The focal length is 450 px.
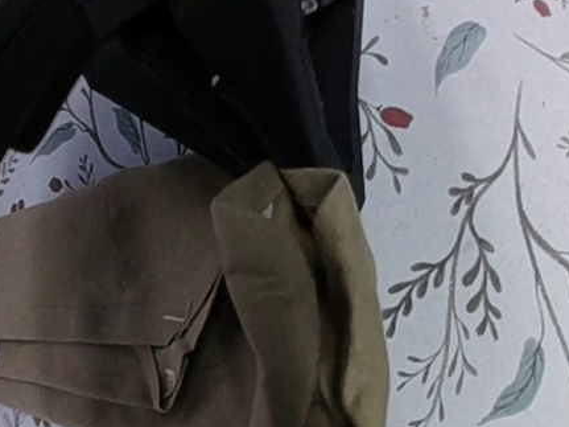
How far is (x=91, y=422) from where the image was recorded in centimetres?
14.6

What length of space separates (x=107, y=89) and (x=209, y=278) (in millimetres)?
63

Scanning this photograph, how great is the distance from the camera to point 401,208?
13.3 cm

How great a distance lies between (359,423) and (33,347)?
0.494ft

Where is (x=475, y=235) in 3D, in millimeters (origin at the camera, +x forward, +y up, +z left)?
(124, -6, -56)

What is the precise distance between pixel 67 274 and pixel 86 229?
20 millimetres

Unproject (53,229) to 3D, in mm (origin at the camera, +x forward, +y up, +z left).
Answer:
(170, -6, 96)

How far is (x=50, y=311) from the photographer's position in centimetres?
16.2

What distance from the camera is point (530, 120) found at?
0.410 feet

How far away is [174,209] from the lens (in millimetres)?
147

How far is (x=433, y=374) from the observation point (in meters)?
0.119

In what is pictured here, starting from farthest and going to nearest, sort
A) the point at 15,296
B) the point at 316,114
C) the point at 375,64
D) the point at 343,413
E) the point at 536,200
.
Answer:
the point at 15,296 > the point at 375,64 > the point at 536,200 > the point at 316,114 > the point at 343,413

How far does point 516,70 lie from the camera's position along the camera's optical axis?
0.130 meters

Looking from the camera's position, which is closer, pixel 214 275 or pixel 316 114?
pixel 316 114

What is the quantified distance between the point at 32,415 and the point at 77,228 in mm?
87

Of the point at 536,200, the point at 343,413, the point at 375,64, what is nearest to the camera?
the point at 343,413

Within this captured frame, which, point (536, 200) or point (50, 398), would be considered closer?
point (536, 200)

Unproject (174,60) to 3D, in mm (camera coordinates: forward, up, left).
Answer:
(97, 35, 25)

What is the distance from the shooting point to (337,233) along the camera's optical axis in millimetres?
87

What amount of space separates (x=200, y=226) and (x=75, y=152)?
0.086 metres

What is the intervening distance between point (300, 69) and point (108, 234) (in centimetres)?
10.4

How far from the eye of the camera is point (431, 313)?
12.3 cm

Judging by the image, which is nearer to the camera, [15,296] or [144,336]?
[144,336]
